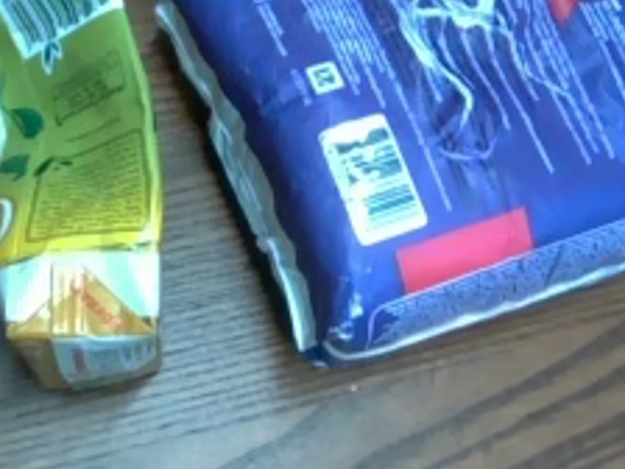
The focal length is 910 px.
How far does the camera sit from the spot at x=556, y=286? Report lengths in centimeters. Approximately 27.2 cm.
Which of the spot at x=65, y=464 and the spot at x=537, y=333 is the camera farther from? The spot at x=537, y=333, by depth.
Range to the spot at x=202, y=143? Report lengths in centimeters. The camera is 29.8 cm from the spot at x=202, y=143.
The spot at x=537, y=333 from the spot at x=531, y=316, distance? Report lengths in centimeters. Close to 0.6 cm.
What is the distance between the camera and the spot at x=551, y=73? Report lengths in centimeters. Close to 26.0 cm.
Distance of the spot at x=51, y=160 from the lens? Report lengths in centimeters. 23.0 cm from the camera.
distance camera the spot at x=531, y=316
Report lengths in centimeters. 30.1 cm, roughly.
